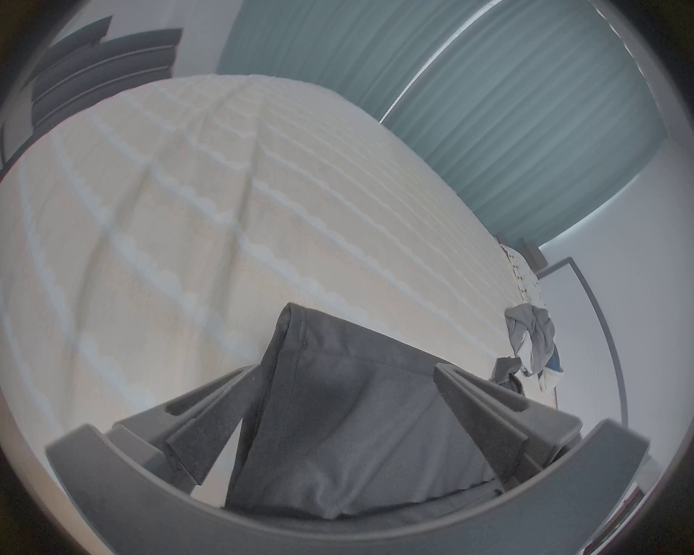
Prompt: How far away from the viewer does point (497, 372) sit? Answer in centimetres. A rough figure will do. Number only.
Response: 29

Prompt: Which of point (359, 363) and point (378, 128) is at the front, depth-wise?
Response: point (359, 363)

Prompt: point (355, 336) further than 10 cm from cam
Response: yep

